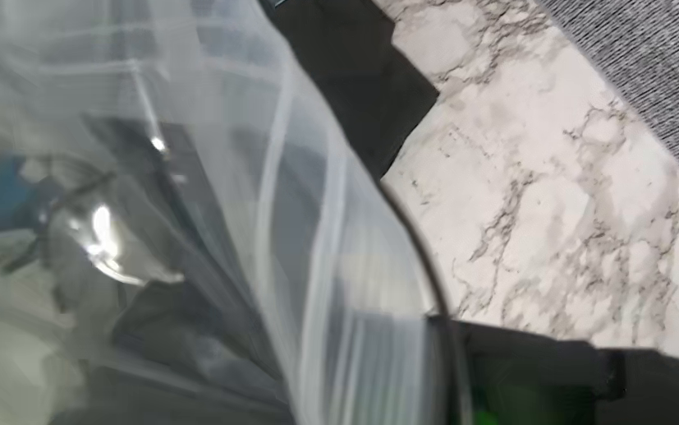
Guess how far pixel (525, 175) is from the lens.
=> I'd estimate 42.8 centimetres.
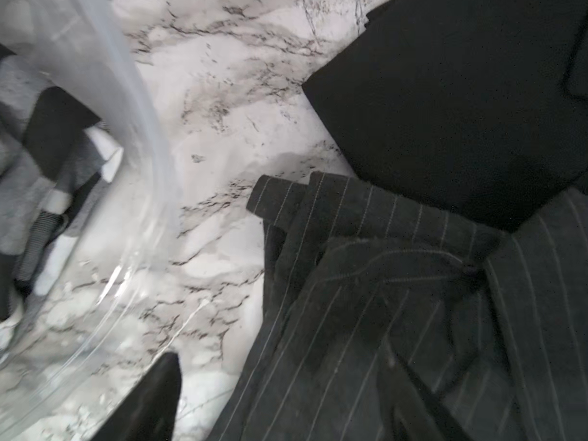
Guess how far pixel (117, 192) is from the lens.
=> I'd estimate 19.6 centimetres.
